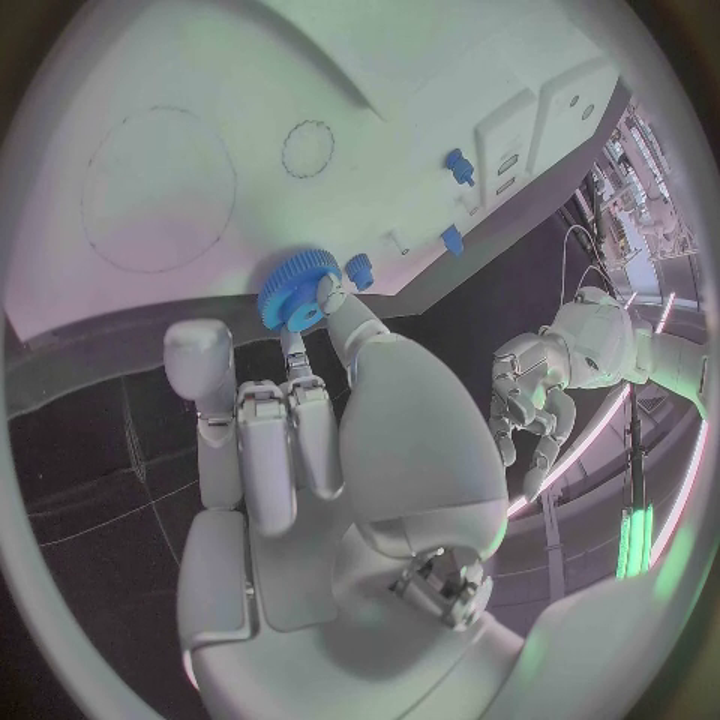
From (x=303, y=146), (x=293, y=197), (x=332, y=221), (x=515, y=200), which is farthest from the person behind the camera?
(x=515, y=200)

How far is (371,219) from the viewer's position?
0.13 m

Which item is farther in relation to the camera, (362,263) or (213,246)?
(362,263)

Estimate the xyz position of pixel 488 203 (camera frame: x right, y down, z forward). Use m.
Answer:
(0.145, -0.134, 0.163)

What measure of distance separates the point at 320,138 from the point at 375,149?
3.2 centimetres

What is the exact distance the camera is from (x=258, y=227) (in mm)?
89

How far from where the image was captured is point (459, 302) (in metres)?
0.66

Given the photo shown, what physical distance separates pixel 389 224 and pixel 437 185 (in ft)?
0.15

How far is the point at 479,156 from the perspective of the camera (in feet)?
0.34

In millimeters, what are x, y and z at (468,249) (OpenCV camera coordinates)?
(209, -159, 310)

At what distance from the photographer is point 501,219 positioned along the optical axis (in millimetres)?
250

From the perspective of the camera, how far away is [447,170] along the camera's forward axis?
113 millimetres

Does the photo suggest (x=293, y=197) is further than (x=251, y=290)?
No

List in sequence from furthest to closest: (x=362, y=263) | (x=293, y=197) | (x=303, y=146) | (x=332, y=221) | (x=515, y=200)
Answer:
(x=515, y=200)
(x=362, y=263)
(x=332, y=221)
(x=293, y=197)
(x=303, y=146)

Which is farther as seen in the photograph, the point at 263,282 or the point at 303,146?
the point at 263,282

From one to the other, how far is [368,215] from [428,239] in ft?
0.36

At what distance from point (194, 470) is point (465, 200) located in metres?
0.76

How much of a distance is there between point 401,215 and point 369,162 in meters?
0.06

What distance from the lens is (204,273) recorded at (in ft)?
0.30

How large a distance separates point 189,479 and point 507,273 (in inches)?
43.45

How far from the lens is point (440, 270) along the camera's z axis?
0.34m

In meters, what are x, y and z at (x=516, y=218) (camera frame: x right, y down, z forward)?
(0.308, -0.213, 0.271)

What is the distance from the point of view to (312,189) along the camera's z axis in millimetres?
87
